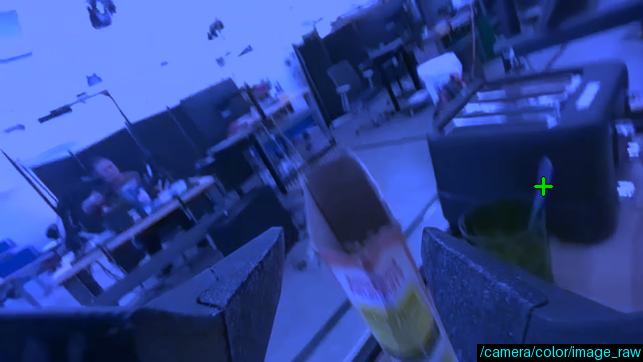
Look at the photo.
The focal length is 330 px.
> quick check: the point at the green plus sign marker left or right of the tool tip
Right.
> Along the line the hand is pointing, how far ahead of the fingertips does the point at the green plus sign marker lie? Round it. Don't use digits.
Nine inches.
